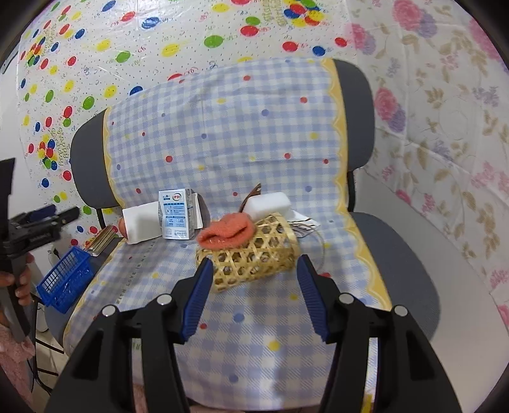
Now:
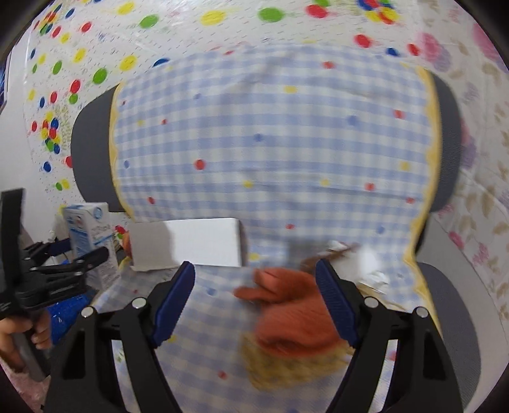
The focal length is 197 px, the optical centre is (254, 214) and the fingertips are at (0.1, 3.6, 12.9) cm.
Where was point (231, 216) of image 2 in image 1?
[193, 192]
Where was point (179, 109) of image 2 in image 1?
[152, 124]
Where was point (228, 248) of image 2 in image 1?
[193, 216]
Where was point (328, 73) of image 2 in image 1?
[247, 84]
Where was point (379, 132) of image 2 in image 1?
[287, 116]
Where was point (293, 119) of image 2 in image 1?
[224, 120]
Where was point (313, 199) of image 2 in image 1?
[247, 171]
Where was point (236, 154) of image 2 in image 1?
[191, 149]
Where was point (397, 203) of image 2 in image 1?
[315, 165]
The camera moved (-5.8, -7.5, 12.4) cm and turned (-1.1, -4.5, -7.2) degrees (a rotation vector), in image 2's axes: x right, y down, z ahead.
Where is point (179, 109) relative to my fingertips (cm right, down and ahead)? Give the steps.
In image 1: (152, 124)
Lens distortion: too large to triangulate
Depth by eye ≈ 24.1 cm
Right of the camera ≈ -10.9 cm
Down from the camera ≈ -15.3 cm
From the fingertips = (right, down, depth) - fingertips = (-10.9, -15.3, 24.1) - (0.1, 3.6, 12.9) = (-11.0, -18.9, 11.2) cm
Between the fingers? no
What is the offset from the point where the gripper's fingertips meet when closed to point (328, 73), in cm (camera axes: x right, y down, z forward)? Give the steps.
In image 1: (247, 84)
Lens distortion: too large to triangulate
Depth by eye ≈ 20.7 cm
Right of the camera ≈ 10.3 cm
Down from the camera ≈ -19.7 cm
From the fingertips = (right, down, depth) - fingertips = (10.3, -19.7, 20.7) - (0.1, 3.6, 12.9) = (10.2, -23.3, 7.8) cm
Between the fingers? no
